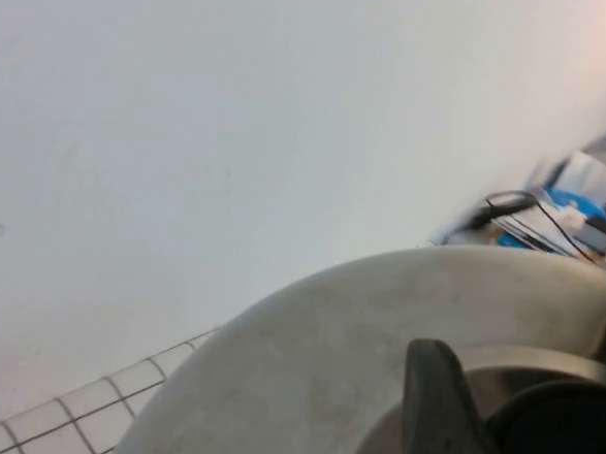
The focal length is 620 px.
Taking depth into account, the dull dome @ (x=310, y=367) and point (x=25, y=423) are 480 mm apart.
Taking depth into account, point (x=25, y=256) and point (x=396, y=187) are 547 mm apart.
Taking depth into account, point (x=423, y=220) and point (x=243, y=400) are 905 mm apart.
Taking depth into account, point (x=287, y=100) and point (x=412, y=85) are 223 mm apart.
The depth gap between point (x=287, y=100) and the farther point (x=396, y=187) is 291 mm.
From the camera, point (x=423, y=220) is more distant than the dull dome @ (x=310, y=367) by 874 mm.
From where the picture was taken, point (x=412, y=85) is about 747 mm away.
